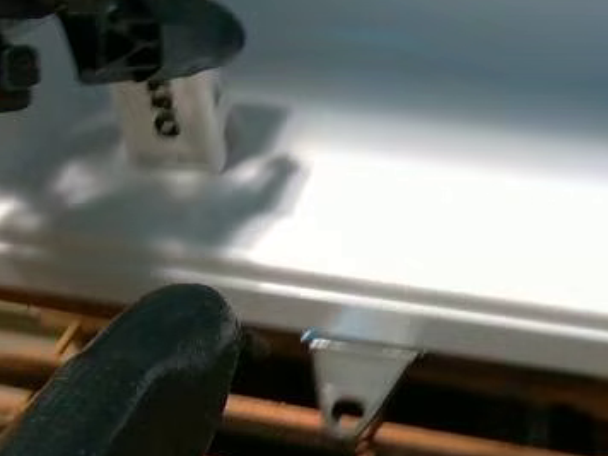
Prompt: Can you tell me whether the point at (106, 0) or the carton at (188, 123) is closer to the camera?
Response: the point at (106, 0)

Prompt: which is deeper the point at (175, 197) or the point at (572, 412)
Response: the point at (175, 197)

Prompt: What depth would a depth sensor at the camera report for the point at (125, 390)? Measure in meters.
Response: 0.070 m

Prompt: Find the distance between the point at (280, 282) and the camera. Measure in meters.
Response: 0.257 m

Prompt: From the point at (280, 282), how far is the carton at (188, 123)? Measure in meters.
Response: 0.082 m

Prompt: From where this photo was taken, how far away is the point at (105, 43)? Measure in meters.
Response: 0.221 m

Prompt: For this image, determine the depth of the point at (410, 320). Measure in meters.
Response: 0.247 m

